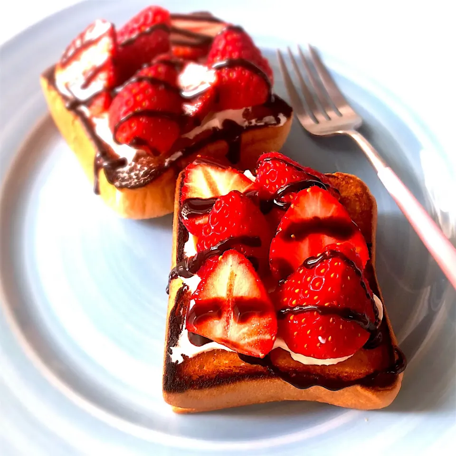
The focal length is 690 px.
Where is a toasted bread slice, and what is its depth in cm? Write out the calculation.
Location: (166, 182)
Edge pixels: (72, 150), (280, 148)
Size in the image = sqrt((280 - 72)**2 + (150 - 148)**2) = 208 px
Real size ~ 8.3 cm
Depth = focal length * real size / size in the image = 690 * 8.3 / 208 = 27.5 cm
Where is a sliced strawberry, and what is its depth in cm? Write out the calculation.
Location: (326, 306)
Edge pixels: (309, 356), (346, 243)
Size in the image = sqrt((346 - 309)**2 + (356 - 243)**2) = 119 px
Real size ~ 3.5 cm
Depth = focal length * real size / size in the image = 690 * 3.5 / 119 = 20.3 cm
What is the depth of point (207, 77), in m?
0.264
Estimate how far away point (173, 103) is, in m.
0.258
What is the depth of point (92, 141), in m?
0.272
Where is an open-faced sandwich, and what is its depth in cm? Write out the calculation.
Location: (275, 291)
Edge pixels: (239, 171), (307, 399)
Size in the image = sqrt((307 - 239)**2 + (399 - 171)**2) = 238 px
Real size ~ 7.5 cm
Depth = focal length * real size / size in the image = 690 * 7.5 / 238 = 21.7 cm
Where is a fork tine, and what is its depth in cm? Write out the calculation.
Location: (307, 93)
Edge pixels: (287, 48), (320, 121)
Size in the image = sqrt((320 - 287)**2 + (121 - 48)**2) = 80 px
Real size ~ 3.5 cm
Depth = focal length * real size / size in the image = 690 * 3.5 / 80 = 30.2 cm
